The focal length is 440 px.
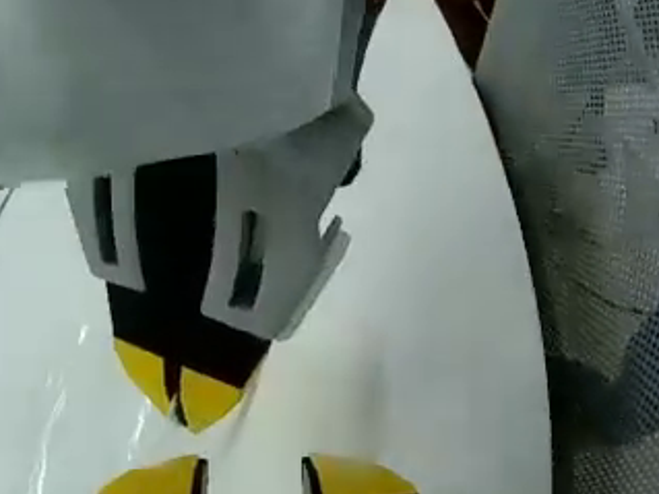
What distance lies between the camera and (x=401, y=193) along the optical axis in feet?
0.905

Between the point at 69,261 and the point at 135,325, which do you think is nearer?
the point at 135,325

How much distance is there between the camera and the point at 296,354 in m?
0.234

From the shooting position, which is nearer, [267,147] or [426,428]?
[267,147]

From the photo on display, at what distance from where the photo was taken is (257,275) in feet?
0.353

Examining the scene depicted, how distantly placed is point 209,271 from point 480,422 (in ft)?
0.490

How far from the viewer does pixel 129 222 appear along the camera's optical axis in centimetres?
10.3

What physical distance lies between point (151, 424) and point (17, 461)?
0.138m

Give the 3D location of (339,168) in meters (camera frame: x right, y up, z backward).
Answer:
(0.002, 0.016, -0.087)

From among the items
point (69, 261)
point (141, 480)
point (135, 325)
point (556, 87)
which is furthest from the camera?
point (69, 261)

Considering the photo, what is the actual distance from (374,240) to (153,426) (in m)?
0.173

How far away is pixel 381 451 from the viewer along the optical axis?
190 millimetres

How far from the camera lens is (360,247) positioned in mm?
263

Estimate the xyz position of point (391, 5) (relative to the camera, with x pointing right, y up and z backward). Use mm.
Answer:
(78, 264, -430)

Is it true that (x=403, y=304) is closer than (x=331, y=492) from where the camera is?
No

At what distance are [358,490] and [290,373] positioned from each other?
142 millimetres

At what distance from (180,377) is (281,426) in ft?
0.344

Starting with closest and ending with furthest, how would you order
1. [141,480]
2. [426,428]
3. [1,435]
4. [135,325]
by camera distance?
[141,480], [135,325], [426,428], [1,435]

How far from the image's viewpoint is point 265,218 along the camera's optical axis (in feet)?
0.307

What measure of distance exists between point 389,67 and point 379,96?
4.2 centimetres

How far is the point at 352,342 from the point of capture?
0.229 metres

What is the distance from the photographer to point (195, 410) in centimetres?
12.8

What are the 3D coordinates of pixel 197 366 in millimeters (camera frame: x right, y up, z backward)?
(-38, -35, -120)
